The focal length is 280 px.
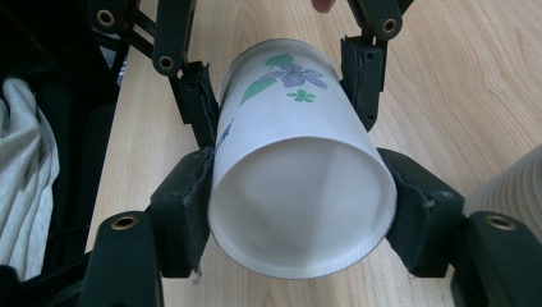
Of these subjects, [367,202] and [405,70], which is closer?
[367,202]

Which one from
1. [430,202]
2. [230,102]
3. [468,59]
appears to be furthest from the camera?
[468,59]

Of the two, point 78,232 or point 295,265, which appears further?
point 78,232

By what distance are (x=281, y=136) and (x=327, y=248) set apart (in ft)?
0.121

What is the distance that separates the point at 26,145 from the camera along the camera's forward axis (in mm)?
223

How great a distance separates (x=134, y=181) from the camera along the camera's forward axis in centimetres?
21.5

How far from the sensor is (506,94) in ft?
0.653

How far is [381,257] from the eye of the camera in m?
0.161

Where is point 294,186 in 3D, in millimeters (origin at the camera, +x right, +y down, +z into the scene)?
(6, 8, 70)

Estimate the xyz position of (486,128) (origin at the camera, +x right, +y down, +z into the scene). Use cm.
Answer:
(14.8, -1.7, 18.9)

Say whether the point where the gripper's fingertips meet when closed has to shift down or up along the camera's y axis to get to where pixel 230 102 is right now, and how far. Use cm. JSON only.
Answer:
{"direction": "up", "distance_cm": 2.5}

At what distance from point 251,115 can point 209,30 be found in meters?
0.251

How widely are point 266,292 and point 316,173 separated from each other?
0.122 metres

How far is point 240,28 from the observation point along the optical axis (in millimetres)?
282

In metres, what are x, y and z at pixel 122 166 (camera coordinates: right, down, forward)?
(-0.120, 0.011, 0.224)

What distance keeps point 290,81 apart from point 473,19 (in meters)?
0.248

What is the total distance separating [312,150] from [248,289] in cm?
13.1

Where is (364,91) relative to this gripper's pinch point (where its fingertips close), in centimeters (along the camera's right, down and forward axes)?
(3.0, -3.2, 0.1)

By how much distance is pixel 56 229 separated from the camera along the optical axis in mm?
208

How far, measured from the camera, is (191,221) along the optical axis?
69 millimetres

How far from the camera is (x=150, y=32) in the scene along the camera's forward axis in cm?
10.3

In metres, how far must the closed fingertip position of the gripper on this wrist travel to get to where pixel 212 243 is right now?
0.099

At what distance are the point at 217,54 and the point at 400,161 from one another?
227 mm

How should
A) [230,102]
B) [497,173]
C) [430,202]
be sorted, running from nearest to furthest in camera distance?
[430,202], [230,102], [497,173]

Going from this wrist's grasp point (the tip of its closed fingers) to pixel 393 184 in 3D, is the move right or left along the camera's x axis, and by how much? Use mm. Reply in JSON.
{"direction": "right", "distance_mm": 23}

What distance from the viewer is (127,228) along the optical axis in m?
0.064

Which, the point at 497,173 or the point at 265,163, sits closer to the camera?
the point at 265,163
